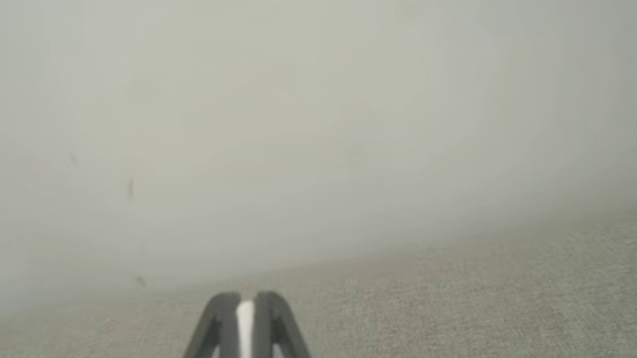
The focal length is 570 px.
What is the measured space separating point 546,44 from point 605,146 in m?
0.09

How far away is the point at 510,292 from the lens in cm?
24.1

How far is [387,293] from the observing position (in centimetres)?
24.8

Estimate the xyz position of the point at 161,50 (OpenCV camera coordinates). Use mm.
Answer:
(-95, -77, 348)

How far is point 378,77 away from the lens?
36.9 cm

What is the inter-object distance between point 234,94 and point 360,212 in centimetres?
13.1

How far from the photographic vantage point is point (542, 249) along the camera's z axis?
0.875 feet

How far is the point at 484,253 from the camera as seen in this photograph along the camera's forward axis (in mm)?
269

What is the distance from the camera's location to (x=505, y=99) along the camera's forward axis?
38.2 cm

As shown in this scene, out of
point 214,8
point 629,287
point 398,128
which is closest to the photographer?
point 629,287

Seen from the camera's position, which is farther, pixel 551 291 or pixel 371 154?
pixel 371 154

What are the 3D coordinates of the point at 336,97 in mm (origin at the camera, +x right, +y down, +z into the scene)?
(11, -51, 373)

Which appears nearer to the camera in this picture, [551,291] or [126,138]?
[551,291]

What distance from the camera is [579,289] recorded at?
0.780 ft

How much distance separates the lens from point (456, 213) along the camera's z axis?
1.428 feet

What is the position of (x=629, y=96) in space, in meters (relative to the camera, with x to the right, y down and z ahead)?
(0.197, -0.051, 0.387)

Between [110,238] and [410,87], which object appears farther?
[110,238]

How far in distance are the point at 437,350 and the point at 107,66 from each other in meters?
0.26

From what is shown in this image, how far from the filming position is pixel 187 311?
259 millimetres

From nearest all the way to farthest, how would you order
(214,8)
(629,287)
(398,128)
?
(629,287) < (214,8) < (398,128)

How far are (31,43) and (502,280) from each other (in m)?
0.29

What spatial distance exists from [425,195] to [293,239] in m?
0.10

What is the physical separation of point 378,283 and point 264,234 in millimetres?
193
